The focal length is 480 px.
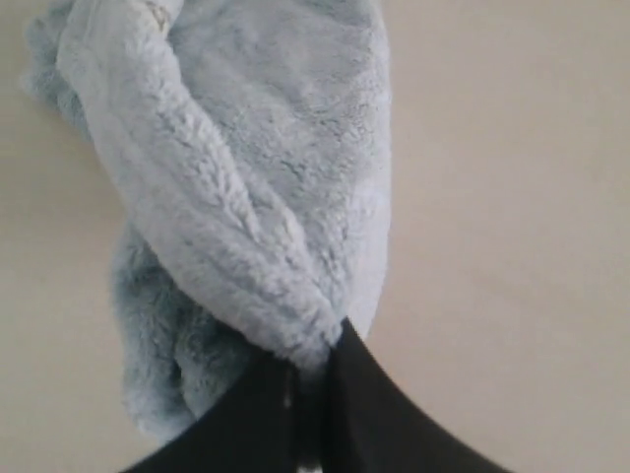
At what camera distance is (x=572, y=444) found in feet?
0.785

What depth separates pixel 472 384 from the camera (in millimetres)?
249

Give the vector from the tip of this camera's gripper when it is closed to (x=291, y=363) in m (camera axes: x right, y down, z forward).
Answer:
(-0.003, -0.004, -0.030)

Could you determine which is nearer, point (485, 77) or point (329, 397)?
point (329, 397)

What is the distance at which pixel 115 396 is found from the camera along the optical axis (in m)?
0.265

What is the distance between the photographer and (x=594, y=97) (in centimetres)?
27.4

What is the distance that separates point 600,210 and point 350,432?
24.4cm

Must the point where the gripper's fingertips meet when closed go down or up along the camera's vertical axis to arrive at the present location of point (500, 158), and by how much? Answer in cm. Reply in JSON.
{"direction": "up", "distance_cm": 6.4}

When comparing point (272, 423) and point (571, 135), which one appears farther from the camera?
point (571, 135)

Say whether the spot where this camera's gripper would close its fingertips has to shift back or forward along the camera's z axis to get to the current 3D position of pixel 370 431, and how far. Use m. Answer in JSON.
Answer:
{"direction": "back", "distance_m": 0.051}

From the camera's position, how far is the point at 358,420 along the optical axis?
0.072 metres

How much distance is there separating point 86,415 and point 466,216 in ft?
0.763

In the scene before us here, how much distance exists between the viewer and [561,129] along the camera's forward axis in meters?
0.271

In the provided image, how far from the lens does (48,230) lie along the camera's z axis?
28.7cm

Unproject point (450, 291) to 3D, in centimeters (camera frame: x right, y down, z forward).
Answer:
(7.3, 4.0, 25.9)

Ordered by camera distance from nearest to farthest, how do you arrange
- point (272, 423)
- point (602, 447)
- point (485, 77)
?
point (272, 423) < point (602, 447) < point (485, 77)

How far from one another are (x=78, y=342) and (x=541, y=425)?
0.813 feet

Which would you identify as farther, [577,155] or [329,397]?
[577,155]

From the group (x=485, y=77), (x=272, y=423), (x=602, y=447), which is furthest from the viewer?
(x=485, y=77)

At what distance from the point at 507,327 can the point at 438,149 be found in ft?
0.336

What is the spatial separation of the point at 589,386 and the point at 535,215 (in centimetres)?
8.9

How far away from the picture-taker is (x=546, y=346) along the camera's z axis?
249mm

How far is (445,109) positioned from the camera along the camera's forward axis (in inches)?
11.02

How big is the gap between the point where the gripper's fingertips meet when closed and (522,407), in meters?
0.174

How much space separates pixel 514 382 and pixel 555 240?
0.077 metres

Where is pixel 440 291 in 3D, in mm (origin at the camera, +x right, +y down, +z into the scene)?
(68, 40, 259)

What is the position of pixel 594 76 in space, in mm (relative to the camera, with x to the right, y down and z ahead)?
(158, -78, 276)
